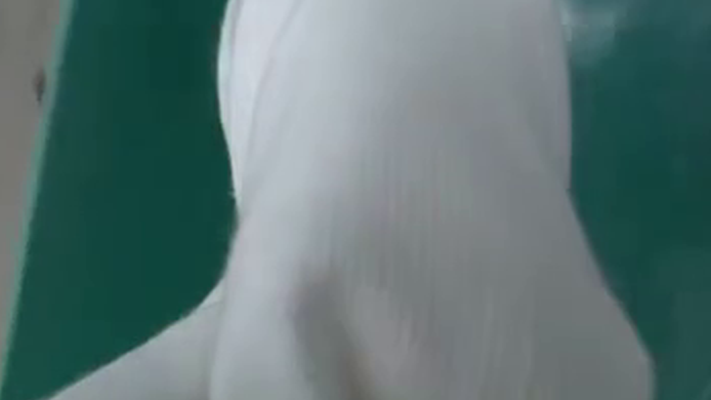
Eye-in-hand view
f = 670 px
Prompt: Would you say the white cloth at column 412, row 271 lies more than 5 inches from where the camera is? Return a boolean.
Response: false

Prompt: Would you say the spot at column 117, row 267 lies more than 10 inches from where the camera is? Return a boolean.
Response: false

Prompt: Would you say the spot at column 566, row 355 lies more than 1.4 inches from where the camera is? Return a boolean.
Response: true

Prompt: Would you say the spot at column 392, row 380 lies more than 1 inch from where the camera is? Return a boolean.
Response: true

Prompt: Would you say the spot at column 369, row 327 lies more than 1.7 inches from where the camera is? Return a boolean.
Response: true

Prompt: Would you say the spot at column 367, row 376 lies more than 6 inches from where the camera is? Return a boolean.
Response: false

